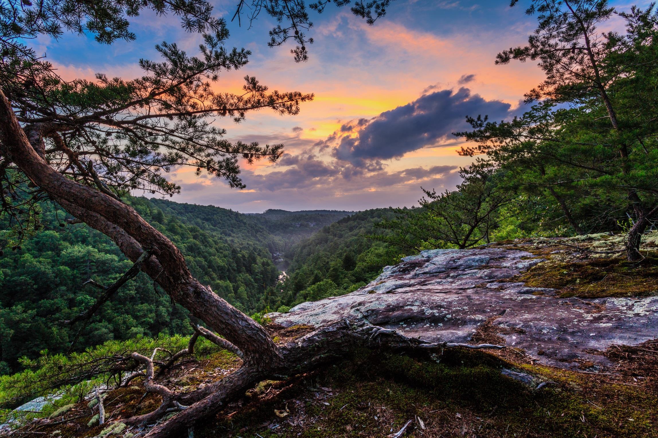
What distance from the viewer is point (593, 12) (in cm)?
568

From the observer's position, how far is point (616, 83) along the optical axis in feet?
20.6

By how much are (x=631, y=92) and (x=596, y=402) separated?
8.11 meters

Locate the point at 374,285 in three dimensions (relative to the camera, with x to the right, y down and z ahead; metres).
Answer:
(1.48, 2.17, 7.88)

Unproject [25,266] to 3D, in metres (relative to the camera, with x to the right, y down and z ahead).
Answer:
(-52.47, 8.16, 41.62)

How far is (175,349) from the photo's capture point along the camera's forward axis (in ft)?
14.5

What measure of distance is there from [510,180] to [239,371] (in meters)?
10.5

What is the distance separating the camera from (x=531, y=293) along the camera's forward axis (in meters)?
4.71

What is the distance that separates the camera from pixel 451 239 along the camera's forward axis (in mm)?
13992

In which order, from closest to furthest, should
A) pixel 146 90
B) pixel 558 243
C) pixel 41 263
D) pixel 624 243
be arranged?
1. pixel 146 90
2. pixel 624 243
3. pixel 558 243
4. pixel 41 263

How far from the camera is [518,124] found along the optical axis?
8.70m

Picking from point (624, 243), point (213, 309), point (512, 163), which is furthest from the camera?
point (512, 163)

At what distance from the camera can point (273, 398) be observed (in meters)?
2.48

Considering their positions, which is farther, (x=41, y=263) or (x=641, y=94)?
(x=41, y=263)

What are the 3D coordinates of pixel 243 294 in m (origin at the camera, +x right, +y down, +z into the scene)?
(-27.45, 24.18, 77.31)

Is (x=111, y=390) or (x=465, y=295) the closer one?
(x=111, y=390)

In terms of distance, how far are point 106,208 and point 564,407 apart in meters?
4.45

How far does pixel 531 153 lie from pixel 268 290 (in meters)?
68.0

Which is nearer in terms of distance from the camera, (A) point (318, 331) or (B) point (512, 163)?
(A) point (318, 331)

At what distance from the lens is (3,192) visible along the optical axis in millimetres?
3855

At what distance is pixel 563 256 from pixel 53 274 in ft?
224

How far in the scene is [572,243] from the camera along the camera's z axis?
7293 millimetres

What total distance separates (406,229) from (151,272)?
13.8 metres
